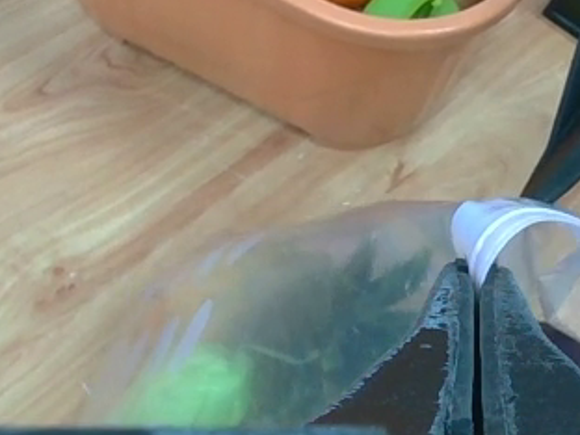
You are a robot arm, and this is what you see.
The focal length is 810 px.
**Question:** What's the camera depth reading for the point at (305, 132) (metres)?
**Answer:** approximately 0.504 meters

**Question:** What depth does the camera see the point at (266, 333) at (metres)?
**Answer:** approximately 0.419 meters

**Question:** Checking: how far is the point at (175, 218) from my camera right now (metres)?
**Answer:** approximately 0.483 meters

**Question:** So how far away from us is the point at (385, 93) in this picture (metres)?
**Answer:** approximately 0.402 meters

**Question:** Distance of the point at (112, 67) from the lens (metres)?
**Answer:** approximately 0.515 meters

**Question:** Estimate the true distance between the point at (266, 333) and the point at (489, 62). I need it in metres.
**Answer:** approximately 0.243 meters

**Question:** Assess if the point at (489, 62) is at a larger distance from the camera than the point at (287, 36). (Y/N)
**Answer:** Y

